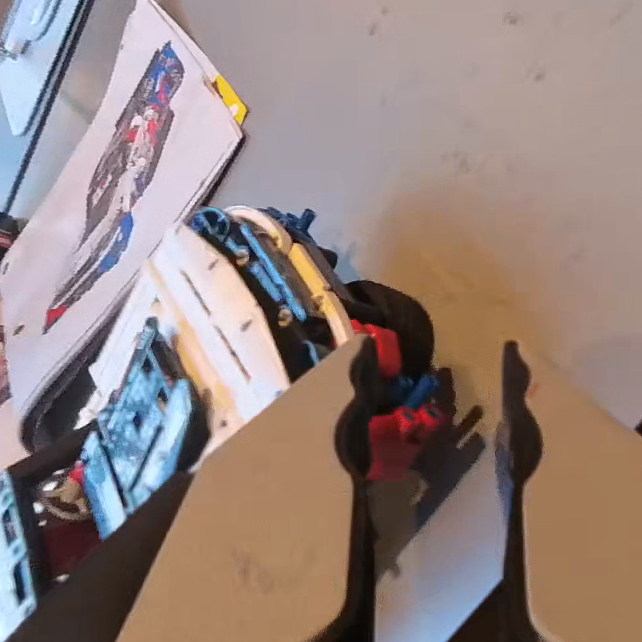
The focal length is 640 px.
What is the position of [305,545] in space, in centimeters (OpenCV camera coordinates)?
(-0.2, 2.9, 8.1)

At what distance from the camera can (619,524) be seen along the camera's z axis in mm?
76

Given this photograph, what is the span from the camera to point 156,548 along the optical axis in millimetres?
84

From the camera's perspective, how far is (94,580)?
0.080m

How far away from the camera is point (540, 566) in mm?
72

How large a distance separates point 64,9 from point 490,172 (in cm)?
54.0

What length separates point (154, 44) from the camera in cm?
47.4

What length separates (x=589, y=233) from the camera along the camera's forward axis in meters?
0.188

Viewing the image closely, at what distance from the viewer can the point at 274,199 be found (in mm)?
329

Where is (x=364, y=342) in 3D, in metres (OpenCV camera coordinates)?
(0.009, 0.005, 0.127)

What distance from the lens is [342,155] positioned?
294 millimetres

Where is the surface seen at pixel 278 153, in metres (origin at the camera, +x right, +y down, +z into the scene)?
(-0.016, -0.078, 0.336)

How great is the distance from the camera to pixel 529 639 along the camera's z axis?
64 mm
